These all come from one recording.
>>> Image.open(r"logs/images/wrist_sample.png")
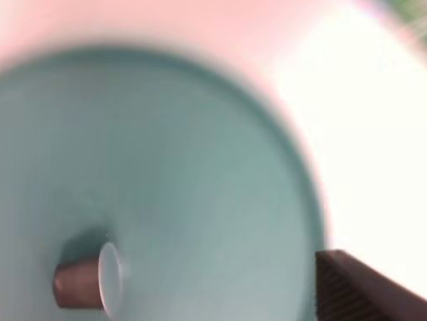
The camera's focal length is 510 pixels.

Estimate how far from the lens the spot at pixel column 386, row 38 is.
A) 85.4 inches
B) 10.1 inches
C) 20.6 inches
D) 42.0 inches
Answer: B) 10.1 inches
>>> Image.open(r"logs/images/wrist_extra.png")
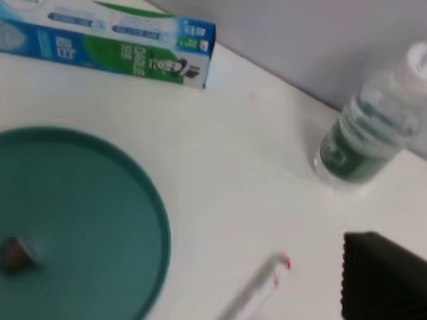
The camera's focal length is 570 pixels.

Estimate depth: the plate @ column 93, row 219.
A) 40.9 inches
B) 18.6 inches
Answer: B) 18.6 inches
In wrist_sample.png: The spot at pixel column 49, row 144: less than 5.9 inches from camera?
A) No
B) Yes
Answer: A) No
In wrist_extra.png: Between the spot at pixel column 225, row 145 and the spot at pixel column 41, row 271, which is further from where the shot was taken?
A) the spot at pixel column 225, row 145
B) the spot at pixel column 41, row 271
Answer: A) the spot at pixel column 225, row 145
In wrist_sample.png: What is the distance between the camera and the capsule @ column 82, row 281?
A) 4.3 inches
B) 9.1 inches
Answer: B) 9.1 inches
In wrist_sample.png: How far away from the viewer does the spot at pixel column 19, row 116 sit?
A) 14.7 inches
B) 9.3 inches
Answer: B) 9.3 inches
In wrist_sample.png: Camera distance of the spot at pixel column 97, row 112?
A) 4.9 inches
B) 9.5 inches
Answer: B) 9.5 inches
